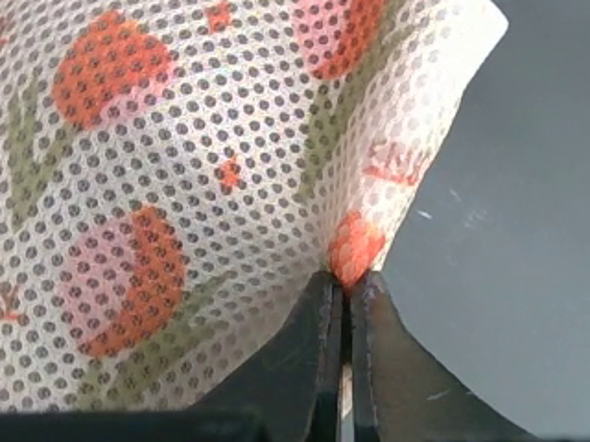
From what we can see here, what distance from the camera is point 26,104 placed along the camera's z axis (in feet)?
0.479

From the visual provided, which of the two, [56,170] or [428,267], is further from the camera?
[428,267]

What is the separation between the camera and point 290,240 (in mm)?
141

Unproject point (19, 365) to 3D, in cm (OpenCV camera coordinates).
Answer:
(-5.0, 2.7, 13.6)

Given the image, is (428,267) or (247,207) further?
(428,267)

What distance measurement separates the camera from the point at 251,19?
0.145 metres

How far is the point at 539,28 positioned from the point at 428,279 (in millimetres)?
109

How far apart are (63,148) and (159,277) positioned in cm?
3.1

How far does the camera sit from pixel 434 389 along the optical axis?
0.086 meters

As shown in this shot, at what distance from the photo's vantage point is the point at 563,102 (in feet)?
0.904

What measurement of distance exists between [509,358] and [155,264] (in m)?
0.173

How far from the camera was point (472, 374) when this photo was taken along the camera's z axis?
0.262m

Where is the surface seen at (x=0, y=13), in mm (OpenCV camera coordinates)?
(-64, -45, 158)

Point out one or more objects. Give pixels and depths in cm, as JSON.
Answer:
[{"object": "bag", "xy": [113, 69], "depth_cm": 14.0}]

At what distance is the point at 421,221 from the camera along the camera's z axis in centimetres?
26.0

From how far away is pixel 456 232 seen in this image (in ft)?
0.863

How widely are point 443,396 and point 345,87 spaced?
0.244 ft
